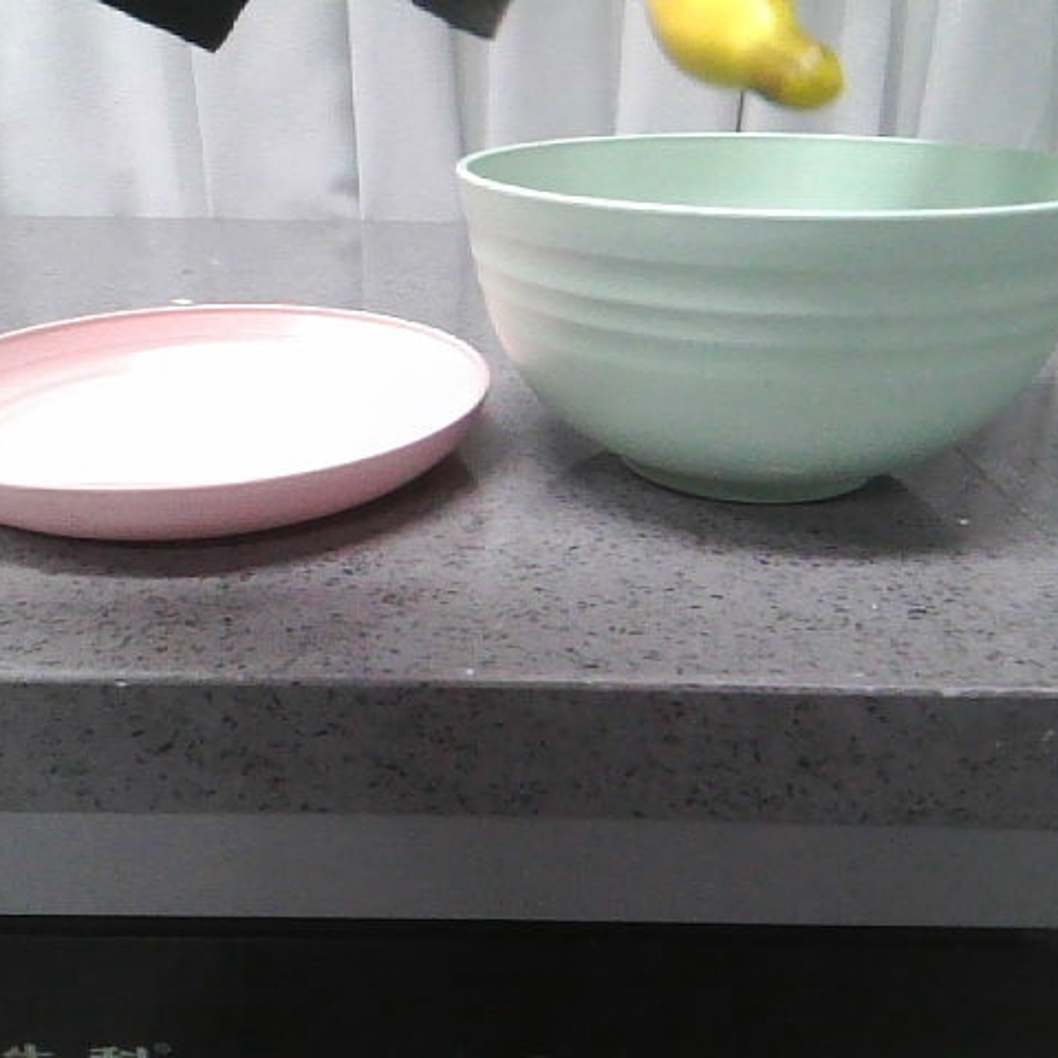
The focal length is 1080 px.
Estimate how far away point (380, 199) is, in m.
0.829
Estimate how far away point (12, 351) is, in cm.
41.4
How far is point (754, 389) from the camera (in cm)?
27.8
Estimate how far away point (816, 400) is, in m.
0.278
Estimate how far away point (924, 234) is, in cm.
25.3
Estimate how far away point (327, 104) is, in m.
0.808
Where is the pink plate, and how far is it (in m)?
(38, 426), 0.400 m
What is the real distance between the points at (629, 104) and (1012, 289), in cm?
59.0
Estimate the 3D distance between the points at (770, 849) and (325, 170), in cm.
67.1
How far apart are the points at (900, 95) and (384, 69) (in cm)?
39.1
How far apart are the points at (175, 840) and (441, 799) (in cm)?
8.2
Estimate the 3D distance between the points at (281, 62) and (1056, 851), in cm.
72.4
